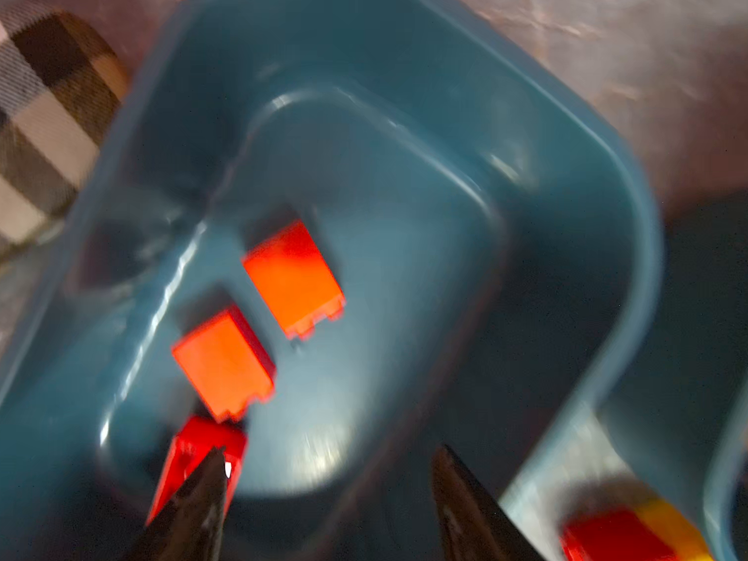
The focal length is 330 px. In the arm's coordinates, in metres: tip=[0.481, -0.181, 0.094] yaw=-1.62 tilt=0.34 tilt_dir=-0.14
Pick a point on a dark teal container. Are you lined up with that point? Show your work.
Dark teal container: pixel (337, 103)
Spot straight below the gripper: (321, 364)
Offset right in the picture ≈ 0.008 m
Offset up in the picture ≈ 0.116 m
Picture right, in the arm's axes = (cos(yaw), sin(yaw)) = (cos(-1.62), sin(-1.62)) = (-0.049, -0.999)
Picture up, in the arm's axes = (-sin(yaw), cos(yaw)) = (0.999, -0.049)
Move = offset right × picture right + offset up × picture up = 0.008 × (-0.049, -0.999) + 0.116 × (0.999, -0.049) = (0.115, -0.014) m
New position = tip + move = (0.481, -0.181) + (0.115, -0.014) = (0.596, -0.195) m
Length of the move = √(0.115² + (-0.014)²) = 0.116 m
Lined up (within 0.02 m)? 0.116 ≥ 0.02, so no
